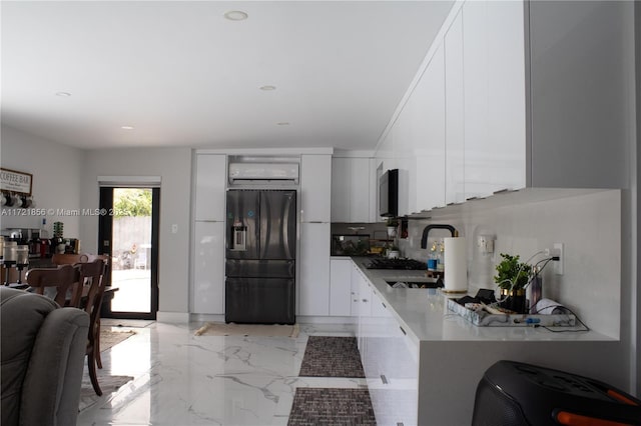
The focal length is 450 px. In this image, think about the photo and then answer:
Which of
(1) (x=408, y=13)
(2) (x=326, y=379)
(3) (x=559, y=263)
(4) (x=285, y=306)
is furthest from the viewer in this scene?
(4) (x=285, y=306)

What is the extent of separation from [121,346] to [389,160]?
3.40 meters

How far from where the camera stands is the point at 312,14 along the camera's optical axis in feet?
7.52

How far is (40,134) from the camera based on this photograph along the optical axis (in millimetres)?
5191

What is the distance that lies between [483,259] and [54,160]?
5256 mm

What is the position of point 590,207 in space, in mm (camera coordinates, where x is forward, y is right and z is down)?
(1665, 1006, -21)

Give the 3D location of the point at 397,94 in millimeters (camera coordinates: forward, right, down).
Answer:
(3555, 610, -944)

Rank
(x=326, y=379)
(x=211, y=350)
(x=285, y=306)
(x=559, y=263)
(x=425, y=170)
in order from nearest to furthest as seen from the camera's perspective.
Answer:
(x=559, y=263) < (x=425, y=170) < (x=326, y=379) < (x=211, y=350) < (x=285, y=306)

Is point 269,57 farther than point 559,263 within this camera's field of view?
Yes

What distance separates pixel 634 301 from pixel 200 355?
3.84m

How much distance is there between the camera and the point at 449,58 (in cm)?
227

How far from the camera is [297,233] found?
588 cm

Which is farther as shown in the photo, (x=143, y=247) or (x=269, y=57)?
(x=143, y=247)

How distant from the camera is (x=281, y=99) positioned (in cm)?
375

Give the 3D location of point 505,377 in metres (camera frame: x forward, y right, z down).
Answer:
(1.32, 0.54, 0.49)

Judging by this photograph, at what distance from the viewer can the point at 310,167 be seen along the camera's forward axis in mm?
5953

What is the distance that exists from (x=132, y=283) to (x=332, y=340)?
303 centimetres

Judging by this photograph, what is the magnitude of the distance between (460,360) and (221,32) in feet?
6.79

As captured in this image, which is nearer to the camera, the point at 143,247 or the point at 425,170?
the point at 425,170

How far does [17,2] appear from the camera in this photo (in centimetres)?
219

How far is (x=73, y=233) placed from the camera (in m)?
5.94

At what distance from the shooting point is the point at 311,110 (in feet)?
13.4

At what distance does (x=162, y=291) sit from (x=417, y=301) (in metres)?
4.56
